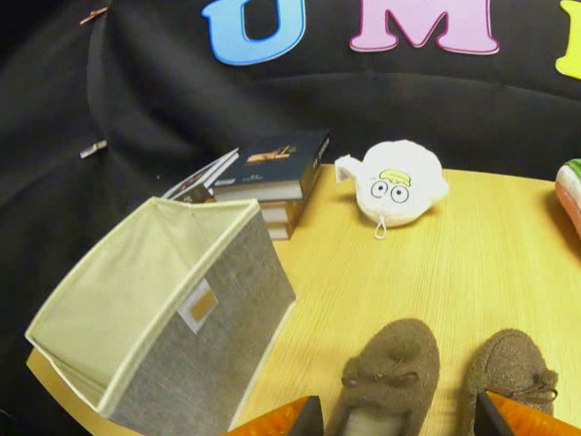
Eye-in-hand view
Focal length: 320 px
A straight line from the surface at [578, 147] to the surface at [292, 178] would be 76.1 centimetres long.
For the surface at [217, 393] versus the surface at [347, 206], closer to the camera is the surface at [217, 393].
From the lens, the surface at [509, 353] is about 20.8 centimetres away.
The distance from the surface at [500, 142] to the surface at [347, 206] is 47.2 centimetres.
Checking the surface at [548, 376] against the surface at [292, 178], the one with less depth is the surface at [548, 376].
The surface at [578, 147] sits 58.8 centimetres from the camera.
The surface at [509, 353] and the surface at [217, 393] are 28.7 centimetres apart.
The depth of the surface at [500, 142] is 68.6 centimetres.
